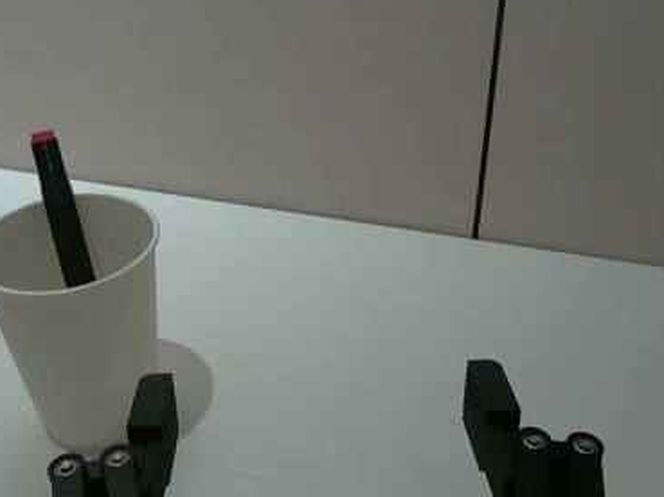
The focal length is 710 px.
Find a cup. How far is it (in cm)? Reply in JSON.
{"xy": [83, 341], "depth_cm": 31.8}
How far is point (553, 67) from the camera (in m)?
0.452
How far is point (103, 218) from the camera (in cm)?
37.4
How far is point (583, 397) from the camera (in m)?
0.396
